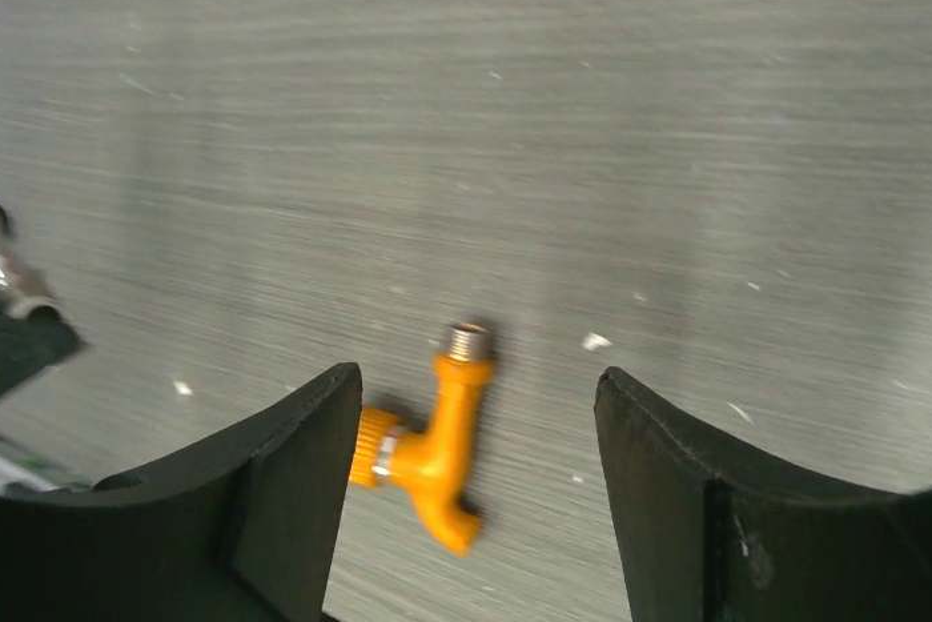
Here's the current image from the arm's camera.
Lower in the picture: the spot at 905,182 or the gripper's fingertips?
The gripper's fingertips are lower in the picture.
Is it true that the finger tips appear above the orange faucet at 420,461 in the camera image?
Yes.
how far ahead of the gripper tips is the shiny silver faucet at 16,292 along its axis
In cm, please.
Counting only the direction the gripper points, the shiny silver faucet at 16,292 is ahead of the jaw tips by 8.2cm.
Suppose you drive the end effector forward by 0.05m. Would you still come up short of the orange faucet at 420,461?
no
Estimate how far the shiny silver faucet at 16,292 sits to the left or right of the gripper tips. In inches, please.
The arm's lateral step to align the jaws with the shiny silver faucet at 16,292 is 7.8in to the left.
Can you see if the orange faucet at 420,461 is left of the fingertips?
yes
